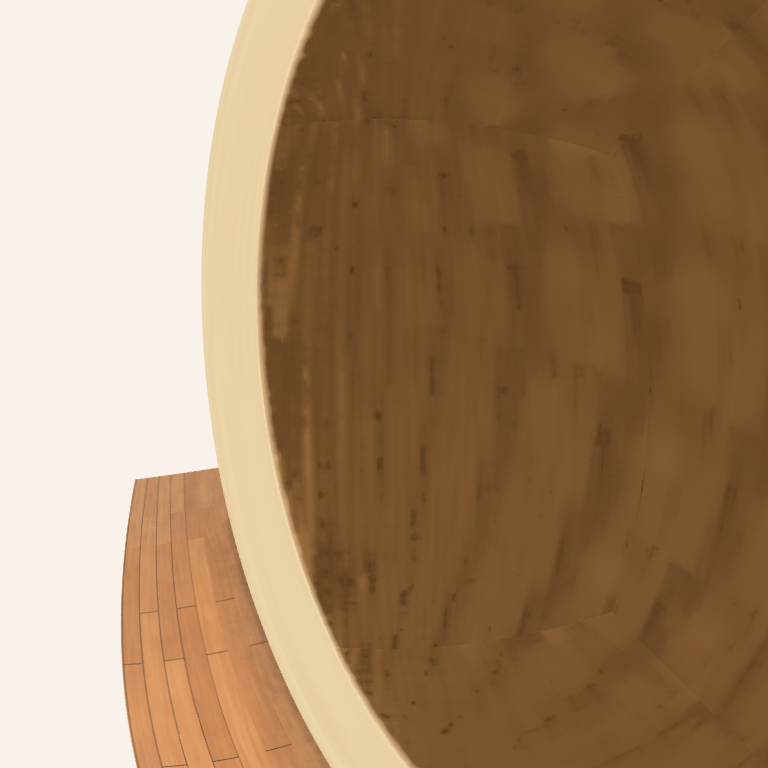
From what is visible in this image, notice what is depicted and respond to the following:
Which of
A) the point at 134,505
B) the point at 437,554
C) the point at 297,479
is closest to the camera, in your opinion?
the point at 437,554

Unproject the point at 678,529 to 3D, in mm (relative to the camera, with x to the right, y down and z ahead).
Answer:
(87, 43, 66)

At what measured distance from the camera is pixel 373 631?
10.94 inches

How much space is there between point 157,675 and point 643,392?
2.167 metres

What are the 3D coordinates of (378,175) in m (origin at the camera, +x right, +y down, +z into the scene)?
(-0.003, -0.131, 0.184)

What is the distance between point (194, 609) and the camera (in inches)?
58.57

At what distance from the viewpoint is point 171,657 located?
1.129 metres

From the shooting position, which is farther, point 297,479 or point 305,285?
point 297,479

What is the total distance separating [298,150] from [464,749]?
2.047ft

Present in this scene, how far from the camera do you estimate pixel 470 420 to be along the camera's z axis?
5.69 inches

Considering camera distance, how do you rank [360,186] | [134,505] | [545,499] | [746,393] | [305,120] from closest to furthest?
[746,393] < [545,499] < [360,186] < [305,120] < [134,505]

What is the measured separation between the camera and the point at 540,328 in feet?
0.355

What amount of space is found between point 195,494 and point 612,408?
318.3cm

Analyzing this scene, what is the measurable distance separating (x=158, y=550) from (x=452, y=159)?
107.85 inches

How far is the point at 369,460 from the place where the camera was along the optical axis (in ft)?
0.773

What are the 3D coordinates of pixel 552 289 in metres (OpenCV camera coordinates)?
(0.057, -0.032, 0.101)

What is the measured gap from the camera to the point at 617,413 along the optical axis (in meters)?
0.086

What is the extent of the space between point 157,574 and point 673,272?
102.84 inches

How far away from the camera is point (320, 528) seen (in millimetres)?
373

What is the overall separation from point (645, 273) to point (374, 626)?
0.347 m

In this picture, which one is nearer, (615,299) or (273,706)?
(615,299)

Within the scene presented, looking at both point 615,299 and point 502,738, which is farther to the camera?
point 502,738

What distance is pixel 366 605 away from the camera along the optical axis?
0.925 ft
